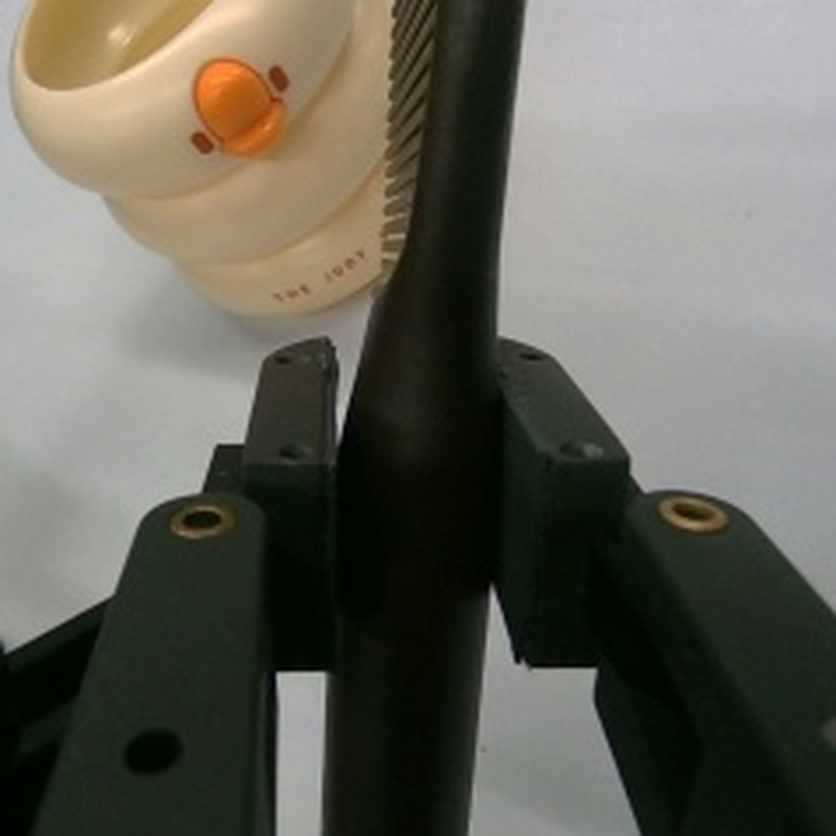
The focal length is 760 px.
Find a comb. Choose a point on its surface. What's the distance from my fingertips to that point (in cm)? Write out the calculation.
Where the fingertips would meet: at (408, 463), depth ≈ 11.2 cm
Comb: at (418, 452), depth ≈ 8.8 cm
Ahead = object depth − fingertip depth = 8.8 − 11.2 = -2.4 cm
Right of the fingertips ≈ -0.1 cm
Down from the fingertips ≈ -0.3 cm
Total distance = √(ahead² + right² + down²) = √((-2.4)² + (-0.1)² + (-0.3)²) = 2.4 cm
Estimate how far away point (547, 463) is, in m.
0.076
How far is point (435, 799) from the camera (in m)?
0.094
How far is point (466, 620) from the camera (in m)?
0.092
